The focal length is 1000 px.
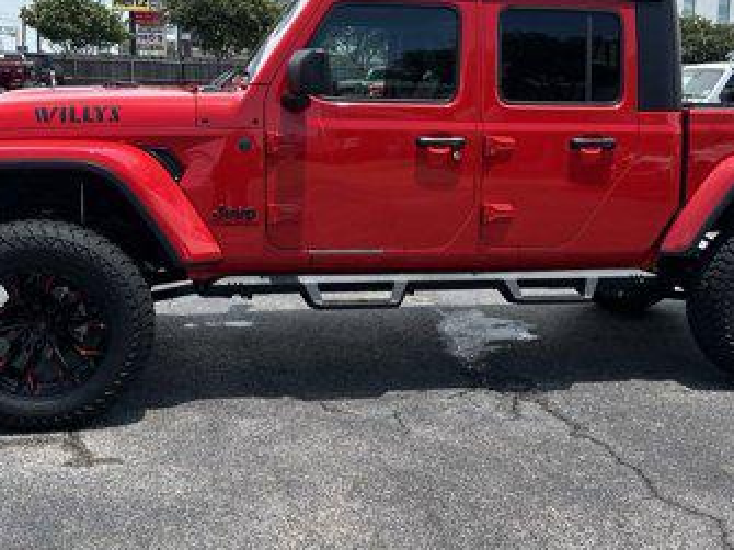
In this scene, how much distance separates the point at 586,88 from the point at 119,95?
88.3 inches

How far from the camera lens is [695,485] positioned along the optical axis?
394cm

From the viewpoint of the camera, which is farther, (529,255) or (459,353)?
(459,353)

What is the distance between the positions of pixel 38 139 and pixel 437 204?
183cm

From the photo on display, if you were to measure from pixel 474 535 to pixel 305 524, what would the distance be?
0.61 meters

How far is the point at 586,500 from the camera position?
3.80 m

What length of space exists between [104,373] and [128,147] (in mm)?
1012

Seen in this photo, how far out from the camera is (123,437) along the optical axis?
178 inches

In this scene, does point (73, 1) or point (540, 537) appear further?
point (73, 1)

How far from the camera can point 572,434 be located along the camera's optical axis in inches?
177

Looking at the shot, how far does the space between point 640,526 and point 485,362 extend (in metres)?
2.12

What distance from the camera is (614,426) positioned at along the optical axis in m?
4.62

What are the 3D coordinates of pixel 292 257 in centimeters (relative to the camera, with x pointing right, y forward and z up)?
(-35, 478, 9)

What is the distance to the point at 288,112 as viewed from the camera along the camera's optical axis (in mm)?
4624

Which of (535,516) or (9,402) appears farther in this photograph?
(9,402)

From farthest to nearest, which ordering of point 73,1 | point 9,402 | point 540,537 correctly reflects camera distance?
point 73,1 → point 9,402 → point 540,537

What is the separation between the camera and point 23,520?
12.1ft

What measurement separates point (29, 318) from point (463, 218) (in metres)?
2.04

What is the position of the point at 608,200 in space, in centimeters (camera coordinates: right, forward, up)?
(120, 489, 37)

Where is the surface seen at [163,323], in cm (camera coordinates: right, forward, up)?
(-130, 653, -31)

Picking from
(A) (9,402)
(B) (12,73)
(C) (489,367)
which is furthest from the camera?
(B) (12,73)

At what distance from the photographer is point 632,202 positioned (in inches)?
194

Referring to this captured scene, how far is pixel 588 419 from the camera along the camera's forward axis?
4705 mm
